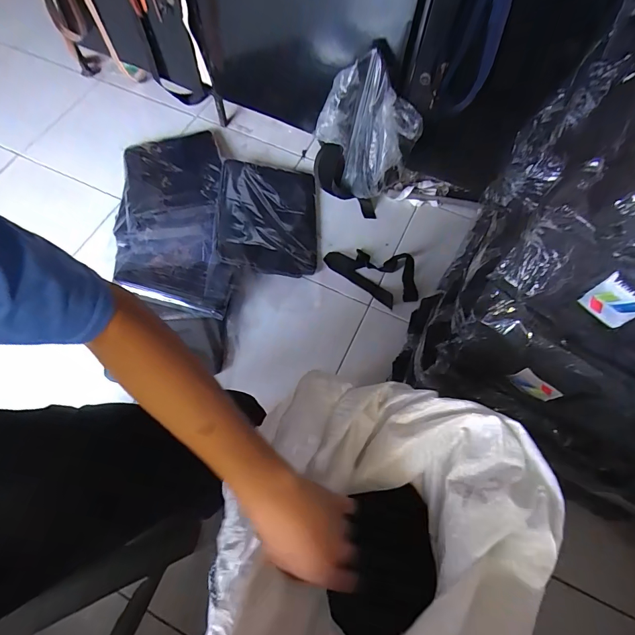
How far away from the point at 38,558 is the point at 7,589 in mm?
30

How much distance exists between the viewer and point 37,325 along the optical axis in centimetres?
26.1

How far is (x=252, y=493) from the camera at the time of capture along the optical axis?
31.2 cm

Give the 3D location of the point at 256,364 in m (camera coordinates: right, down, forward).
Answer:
(-0.156, 0.121, 0.968)

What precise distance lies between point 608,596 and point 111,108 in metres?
2.100

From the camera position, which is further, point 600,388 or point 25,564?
point 600,388

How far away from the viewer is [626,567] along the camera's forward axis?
77.4 cm

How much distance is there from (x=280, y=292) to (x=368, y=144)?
422 millimetres

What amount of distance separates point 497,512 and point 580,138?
0.526 meters

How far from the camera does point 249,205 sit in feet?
3.459

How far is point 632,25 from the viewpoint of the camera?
40.9 cm

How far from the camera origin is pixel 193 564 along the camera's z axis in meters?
0.777

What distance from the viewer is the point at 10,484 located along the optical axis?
360 millimetres

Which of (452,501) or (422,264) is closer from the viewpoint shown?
(452,501)

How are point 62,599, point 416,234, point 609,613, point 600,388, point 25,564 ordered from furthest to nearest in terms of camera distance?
point 416,234
point 609,613
point 600,388
point 62,599
point 25,564

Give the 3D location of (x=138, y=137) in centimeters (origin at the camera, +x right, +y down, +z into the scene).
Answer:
(-70.4, -70.9, 148.5)

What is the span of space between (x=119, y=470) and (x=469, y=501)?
0.364m

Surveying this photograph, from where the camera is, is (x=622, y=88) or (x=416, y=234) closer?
(x=622, y=88)

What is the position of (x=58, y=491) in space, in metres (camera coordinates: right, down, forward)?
(-0.258, 0.173, 0.375)

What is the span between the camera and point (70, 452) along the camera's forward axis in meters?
0.384

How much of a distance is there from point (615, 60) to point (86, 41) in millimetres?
1472

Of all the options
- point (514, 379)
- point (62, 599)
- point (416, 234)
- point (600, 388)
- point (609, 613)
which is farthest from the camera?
point (416, 234)

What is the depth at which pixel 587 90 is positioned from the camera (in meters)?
0.517
